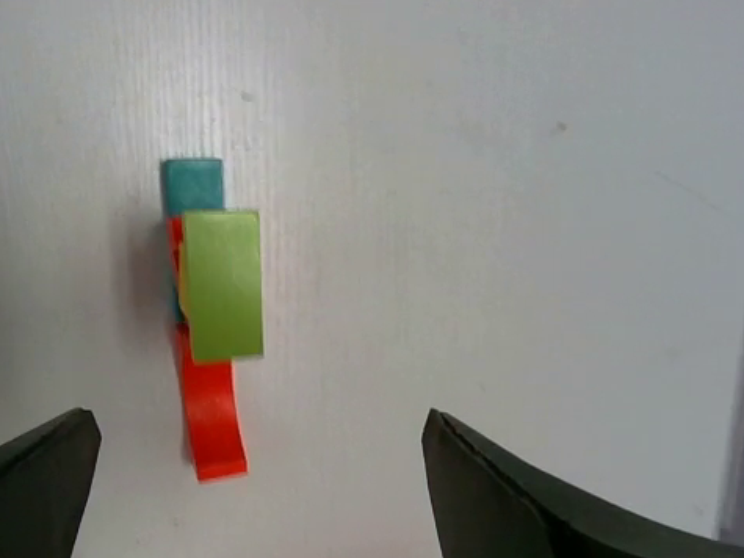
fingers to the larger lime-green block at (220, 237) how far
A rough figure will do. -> 8 centimeters
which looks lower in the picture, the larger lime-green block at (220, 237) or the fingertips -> the fingertips
